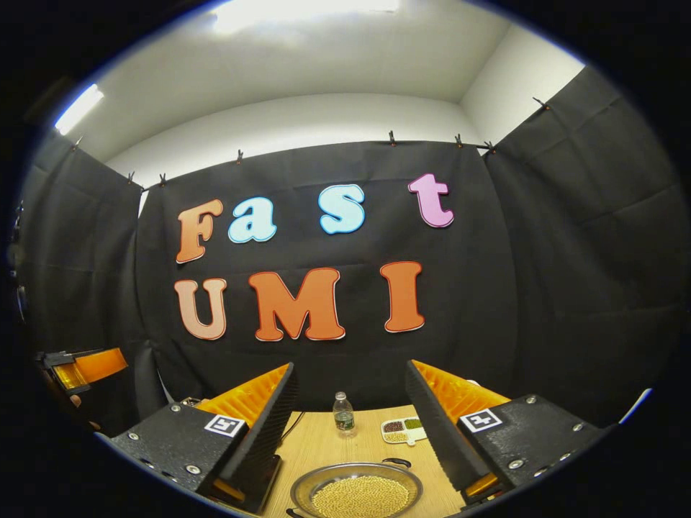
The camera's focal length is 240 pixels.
1. For this image, determine the depth of the small white divided dish near (402, 430). Tell me briefly.
Roughly 20.0 inches from the viewpoint.
2. Along the viewing direction, how far away is the point at (274, 147)? Tell me briefly.
The point at (274, 147) sits about 46.5 inches away.
3. depth of the point at (279, 160)
Tell me briefly.
About 38.2 inches from the camera.
4. Q: distance between the point at (279, 160) and the small white divided dish near (402, 430)? Tell me briefly.
My estimate is 51.7 inches.
5. What distance is the point at (466, 270) from the camera at? Tell me briefly.
It's about 33.4 inches away.
6. Looking at this photo, is the point at (473, 134) or the point at (341, 348) farther from where the picture was taken? Tell me briefly.
The point at (473, 134) sits farther back.
